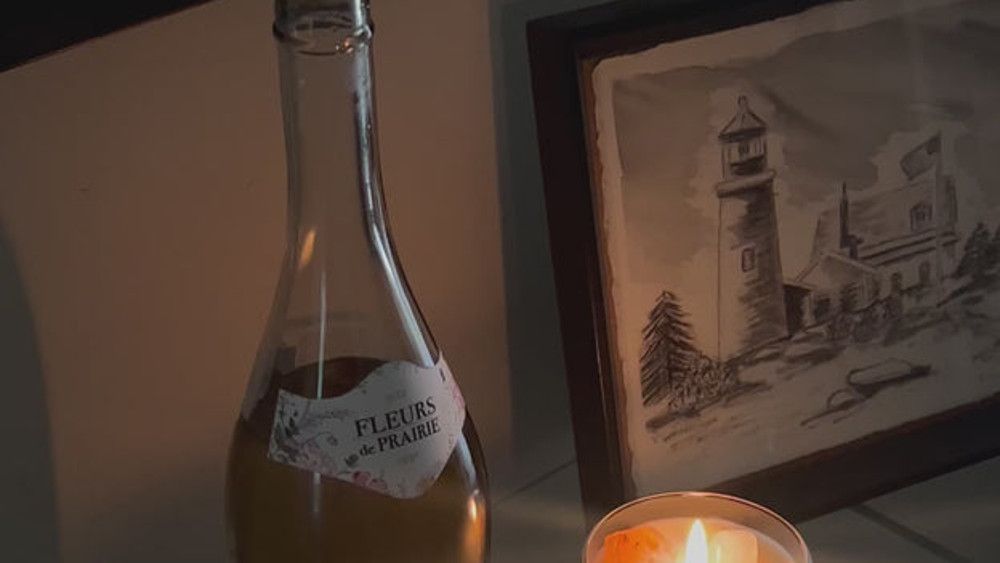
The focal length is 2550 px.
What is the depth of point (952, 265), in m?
0.926
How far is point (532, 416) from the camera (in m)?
0.949
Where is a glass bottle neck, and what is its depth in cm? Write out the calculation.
Location: (327, 129)
Edge pixels: (324, 10), (334, 257)
Apparent size = sqrt((334 - 324)**2 + (257 - 10)**2) = 247 px
Real size ~ 7.0 cm
Distance = focal length * real size / apparent size = 2550 * 7.0 / 247 = 72.3 cm
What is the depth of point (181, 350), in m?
0.816
